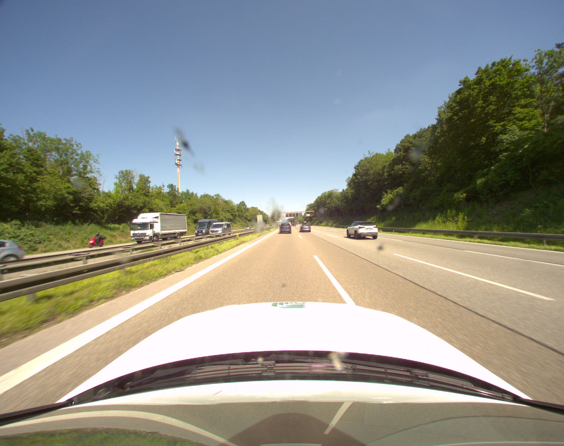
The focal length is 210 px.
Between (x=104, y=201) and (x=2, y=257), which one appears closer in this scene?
(x=2, y=257)

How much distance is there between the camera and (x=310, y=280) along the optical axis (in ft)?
18.4

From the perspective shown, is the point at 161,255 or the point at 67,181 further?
the point at 67,181

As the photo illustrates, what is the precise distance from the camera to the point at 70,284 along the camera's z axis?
4.49 metres

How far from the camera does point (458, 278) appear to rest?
5449 millimetres

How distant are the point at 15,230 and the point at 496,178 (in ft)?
156

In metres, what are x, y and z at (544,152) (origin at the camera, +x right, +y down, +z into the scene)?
(20.86, -5.47, 17.01)

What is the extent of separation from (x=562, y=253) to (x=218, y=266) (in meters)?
14.7

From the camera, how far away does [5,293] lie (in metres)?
3.17

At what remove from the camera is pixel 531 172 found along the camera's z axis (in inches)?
790

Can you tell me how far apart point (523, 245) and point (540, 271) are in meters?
7.97

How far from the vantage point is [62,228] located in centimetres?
2735

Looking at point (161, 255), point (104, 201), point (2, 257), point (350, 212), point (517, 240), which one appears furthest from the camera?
point (350, 212)

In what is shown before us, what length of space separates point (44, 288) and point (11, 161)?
32.2 meters

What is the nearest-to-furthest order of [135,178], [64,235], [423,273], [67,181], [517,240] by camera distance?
1. [423,273]
2. [517,240]
3. [64,235]
4. [67,181]
5. [135,178]

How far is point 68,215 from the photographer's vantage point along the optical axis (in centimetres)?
3183

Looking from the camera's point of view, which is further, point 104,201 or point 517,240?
point 104,201

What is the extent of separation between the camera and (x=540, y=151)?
57.6 feet

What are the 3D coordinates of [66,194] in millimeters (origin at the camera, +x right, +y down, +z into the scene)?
(-30482, -3771, 29373)

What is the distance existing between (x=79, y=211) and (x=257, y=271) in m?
39.0

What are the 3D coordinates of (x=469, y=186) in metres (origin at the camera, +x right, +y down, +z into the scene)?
(22.21, -4.27, 25.57)

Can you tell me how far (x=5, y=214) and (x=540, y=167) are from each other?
5604cm

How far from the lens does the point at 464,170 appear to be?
25.3 metres
